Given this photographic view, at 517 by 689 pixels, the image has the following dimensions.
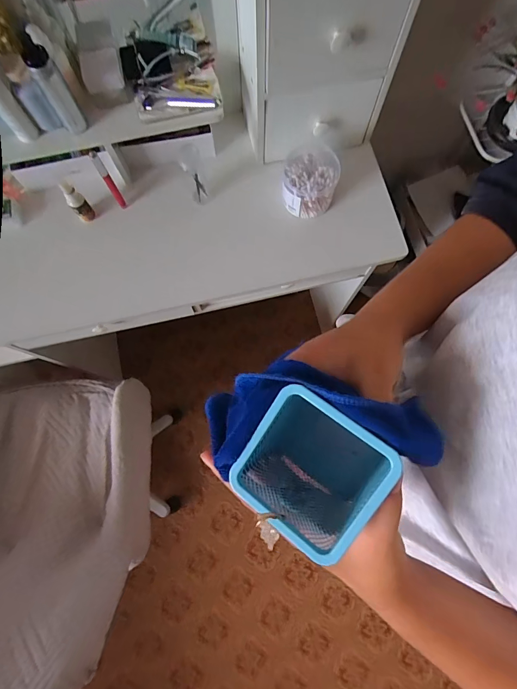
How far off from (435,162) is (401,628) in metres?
1.212

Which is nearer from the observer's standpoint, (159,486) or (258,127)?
(258,127)

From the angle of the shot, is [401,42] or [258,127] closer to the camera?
[401,42]

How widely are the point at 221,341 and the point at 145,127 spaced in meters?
0.952

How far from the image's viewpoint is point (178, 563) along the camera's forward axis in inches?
48.73

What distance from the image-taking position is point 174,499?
4.179 ft

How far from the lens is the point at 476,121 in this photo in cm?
91.0

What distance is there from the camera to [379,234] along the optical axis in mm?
705

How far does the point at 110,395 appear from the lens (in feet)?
3.061

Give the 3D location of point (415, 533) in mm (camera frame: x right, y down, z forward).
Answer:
(152, 183, 349)

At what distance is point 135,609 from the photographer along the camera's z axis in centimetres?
120.1

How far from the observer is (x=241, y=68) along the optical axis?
653mm

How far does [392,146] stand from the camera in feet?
3.470

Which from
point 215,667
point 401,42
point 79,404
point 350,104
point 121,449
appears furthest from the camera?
point 215,667

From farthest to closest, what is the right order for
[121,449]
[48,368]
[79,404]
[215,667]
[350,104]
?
[215,667], [48,368], [79,404], [121,449], [350,104]

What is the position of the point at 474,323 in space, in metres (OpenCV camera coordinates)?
(0.139, -0.013, 0.231)

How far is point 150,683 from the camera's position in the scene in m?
1.172

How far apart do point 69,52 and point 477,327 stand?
75.1 centimetres

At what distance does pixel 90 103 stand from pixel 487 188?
0.635m

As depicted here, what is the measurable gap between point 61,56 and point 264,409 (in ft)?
2.239

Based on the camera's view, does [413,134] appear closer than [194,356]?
Yes

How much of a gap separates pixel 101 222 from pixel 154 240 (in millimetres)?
109

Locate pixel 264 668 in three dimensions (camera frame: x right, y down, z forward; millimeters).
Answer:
(20, 1024, 1138)
